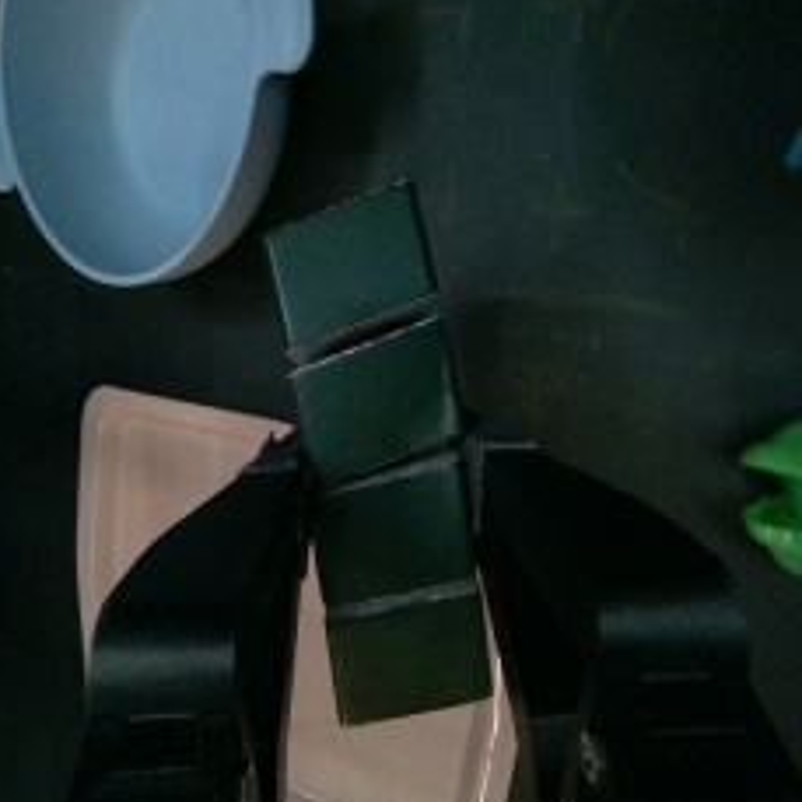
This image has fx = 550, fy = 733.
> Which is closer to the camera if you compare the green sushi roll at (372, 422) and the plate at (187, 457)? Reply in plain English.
Between the plate at (187, 457) and the green sushi roll at (372, 422), the nearer to the camera turns out to be the green sushi roll.
